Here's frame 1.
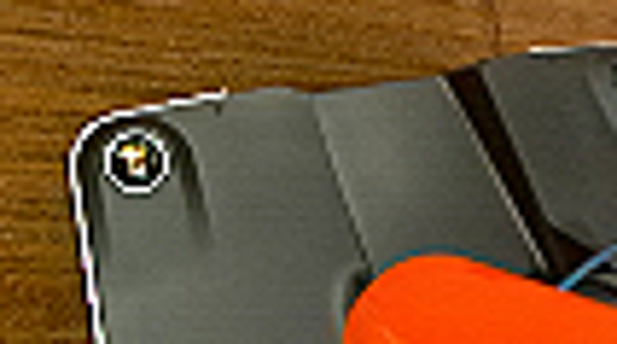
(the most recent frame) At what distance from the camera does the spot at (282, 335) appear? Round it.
From the lens, the spot at (282, 335) is about 0.41 metres away.
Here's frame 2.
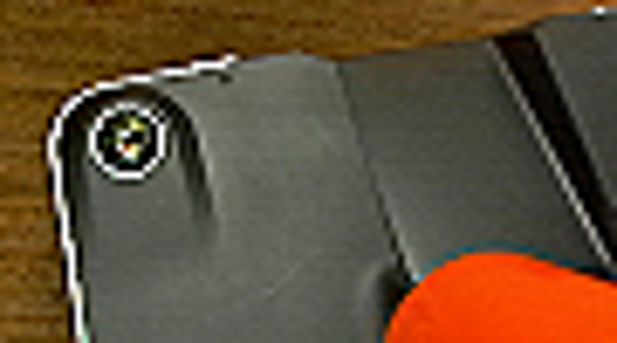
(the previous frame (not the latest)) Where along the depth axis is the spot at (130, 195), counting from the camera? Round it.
Seen from the camera, the spot at (130, 195) lies at a depth of 0.43 metres.
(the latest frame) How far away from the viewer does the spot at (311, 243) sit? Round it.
The spot at (311, 243) sits 0.44 metres from the camera.
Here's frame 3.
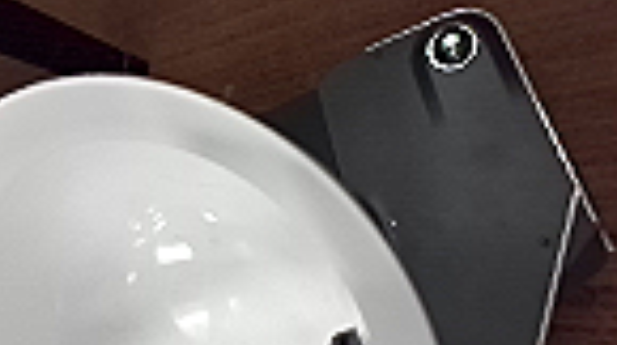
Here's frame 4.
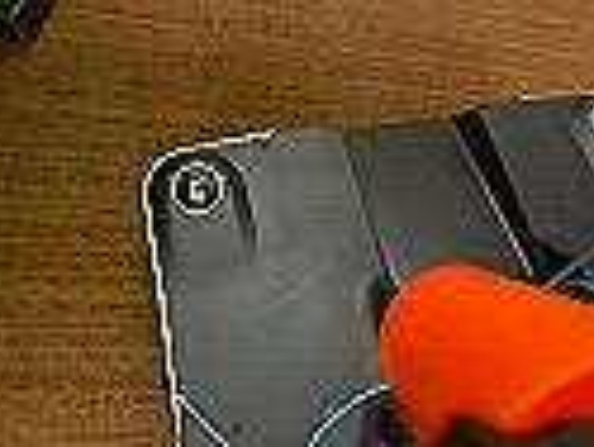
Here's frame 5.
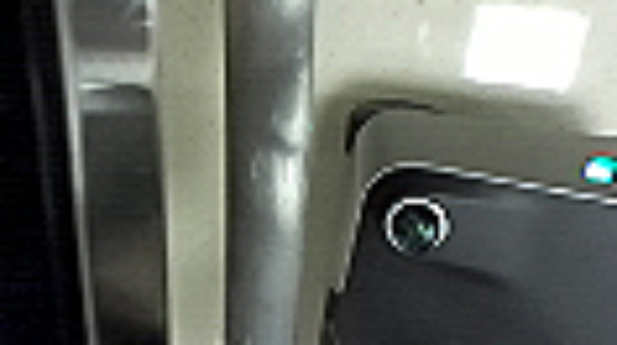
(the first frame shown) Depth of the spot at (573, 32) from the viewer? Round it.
The spot at (573, 32) is at a depth of 0.79 metres.
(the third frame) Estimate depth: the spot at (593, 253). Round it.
From where the picture was taken, the spot at (593, 253) is about 0.39 metres away.
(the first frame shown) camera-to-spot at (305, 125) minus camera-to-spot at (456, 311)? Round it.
The front-to-back separation from the spot at (456, 311) back to the spot at (305, 125) is 0.35 metres.
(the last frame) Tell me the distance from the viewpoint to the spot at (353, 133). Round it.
Along the camera's viewing axis, the spot at (353, 133) is 0.58 metres out.
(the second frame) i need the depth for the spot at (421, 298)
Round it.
From the lens, the spot at (421, 298) is about 0.16 metres away.
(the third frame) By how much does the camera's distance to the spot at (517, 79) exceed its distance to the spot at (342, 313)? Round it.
The front-to-back separation from the spot at (342, 313) back to the spot at (517, 79) is 0.26 metres.
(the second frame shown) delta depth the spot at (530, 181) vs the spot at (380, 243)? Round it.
Along the viewing axis, the spot at (530, 181) lies beyond the spot at (380, 243) by 0.08 metres.
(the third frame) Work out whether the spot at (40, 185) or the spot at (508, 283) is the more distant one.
Of the spot at (40, 185) and the spot at (508, 283), the one sitting further away is the spot at (508, 283).
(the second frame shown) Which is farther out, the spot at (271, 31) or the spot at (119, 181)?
Between the spot at (271, 31) and the spot at (119, 181), the one lying at greater depth is the spot at (271, 31).
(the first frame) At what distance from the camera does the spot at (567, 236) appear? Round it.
Seen from the camera, the spot at (567, 236) lies at a depth of 0.52 metres.
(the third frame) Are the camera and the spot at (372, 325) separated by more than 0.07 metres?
Yes
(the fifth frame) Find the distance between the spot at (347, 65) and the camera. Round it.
Seen from the camera, the spot at (347, 65) lies at a depth of 0.65 metres.
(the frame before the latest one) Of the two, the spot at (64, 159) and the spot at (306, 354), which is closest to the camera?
Out of the spot at (64, 159) and the spot at (306, 354), closest to the camera is the spot at (306, 354).
